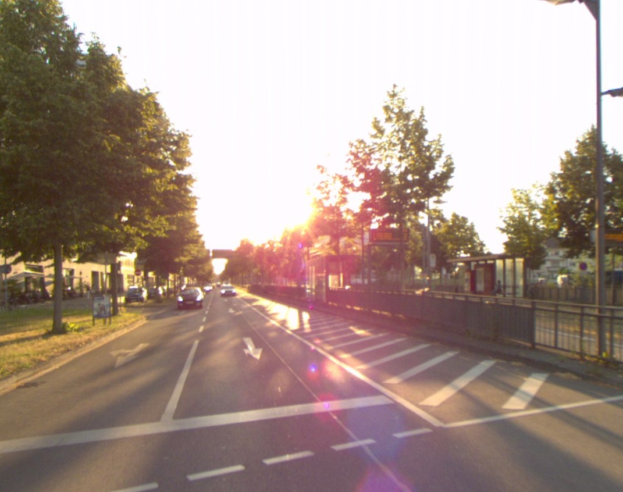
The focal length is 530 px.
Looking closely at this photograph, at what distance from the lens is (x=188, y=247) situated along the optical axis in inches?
1874

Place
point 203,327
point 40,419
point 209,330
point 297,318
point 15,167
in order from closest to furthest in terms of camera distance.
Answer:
point 40,419 < point 15,167 < point 209,330 < point 203,327 < point 297,318

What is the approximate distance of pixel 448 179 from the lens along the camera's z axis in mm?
18107

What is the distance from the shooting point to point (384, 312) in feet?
64.6

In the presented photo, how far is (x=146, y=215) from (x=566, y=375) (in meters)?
21.1

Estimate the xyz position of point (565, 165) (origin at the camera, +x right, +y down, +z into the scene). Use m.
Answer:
(20.24, -6.27, 43.09)

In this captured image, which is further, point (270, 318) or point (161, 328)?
point (270, 318)

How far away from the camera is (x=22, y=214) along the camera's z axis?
50.3ft

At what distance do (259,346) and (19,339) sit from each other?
304 inches

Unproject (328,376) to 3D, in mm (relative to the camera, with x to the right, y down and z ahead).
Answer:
(304, 2414, 9574)

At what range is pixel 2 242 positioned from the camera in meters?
15.6

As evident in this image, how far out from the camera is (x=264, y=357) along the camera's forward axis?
12409mm

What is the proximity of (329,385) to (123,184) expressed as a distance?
11.2 meters

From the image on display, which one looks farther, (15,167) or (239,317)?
(239,317)

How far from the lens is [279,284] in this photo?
55.0 m

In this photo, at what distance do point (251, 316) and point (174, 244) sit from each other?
1902cm

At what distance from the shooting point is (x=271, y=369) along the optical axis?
10.6 metres

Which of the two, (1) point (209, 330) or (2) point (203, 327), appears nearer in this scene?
(1) point (209, 330)

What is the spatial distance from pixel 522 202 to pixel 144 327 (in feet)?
74.7

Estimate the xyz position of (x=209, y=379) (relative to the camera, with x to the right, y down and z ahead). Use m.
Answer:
(-1.92, 2.52, 9.72)

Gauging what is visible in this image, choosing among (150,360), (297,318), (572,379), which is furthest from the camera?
(297,318)

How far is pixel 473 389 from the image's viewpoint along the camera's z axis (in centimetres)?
799

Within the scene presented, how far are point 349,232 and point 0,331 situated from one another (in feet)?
54.1
